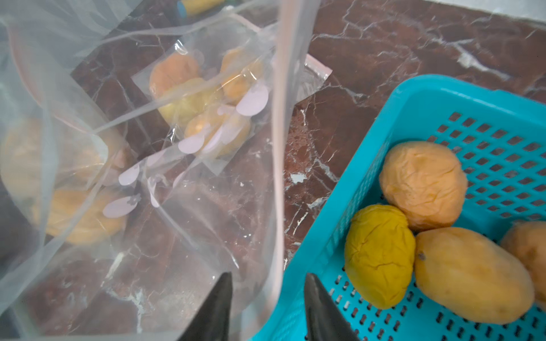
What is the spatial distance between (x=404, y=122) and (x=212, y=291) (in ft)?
0.666

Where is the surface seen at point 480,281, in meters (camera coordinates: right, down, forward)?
(0.162, 0.077, 0.145)

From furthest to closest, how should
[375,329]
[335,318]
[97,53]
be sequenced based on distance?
[97,53] > [375,329] > [335,318]

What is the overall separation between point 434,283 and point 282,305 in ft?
0.437

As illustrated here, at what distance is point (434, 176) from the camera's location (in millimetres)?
166

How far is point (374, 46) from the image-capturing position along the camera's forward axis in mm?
311

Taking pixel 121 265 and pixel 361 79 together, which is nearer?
pixel 121 265

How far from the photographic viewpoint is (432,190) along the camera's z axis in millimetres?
169

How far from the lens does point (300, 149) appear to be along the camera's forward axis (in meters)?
0.272

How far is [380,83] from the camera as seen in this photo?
0.938 feet

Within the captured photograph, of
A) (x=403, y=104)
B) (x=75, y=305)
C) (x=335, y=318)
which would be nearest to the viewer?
(x=335, y=318)

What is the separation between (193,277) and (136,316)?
0.080 meters

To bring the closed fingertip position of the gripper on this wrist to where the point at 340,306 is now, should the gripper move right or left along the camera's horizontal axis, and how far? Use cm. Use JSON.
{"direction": "right", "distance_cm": 7.8}

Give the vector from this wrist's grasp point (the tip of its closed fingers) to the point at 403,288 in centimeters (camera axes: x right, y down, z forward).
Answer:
(11.8, 4.3, 7.0)

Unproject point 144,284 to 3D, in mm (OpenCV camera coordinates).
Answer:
(-155, 134, 244)

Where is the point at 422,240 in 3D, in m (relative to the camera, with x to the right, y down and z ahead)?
(0.141, 0.057, 0.173)

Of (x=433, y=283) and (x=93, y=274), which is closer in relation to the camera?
(x=433, y=283)

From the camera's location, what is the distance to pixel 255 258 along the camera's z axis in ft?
0.770

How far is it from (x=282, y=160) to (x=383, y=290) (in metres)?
0.167

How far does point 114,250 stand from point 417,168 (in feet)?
1.230

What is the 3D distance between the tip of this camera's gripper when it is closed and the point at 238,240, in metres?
0.157

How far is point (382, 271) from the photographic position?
164 millimetres

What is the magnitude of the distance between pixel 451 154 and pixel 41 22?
0.746 m

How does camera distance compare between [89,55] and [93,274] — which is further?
[89,55]

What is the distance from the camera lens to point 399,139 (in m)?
0.195

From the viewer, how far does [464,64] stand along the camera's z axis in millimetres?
275

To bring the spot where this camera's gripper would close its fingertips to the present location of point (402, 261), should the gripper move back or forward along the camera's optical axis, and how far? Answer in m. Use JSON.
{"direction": "forward", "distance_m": 0.069}
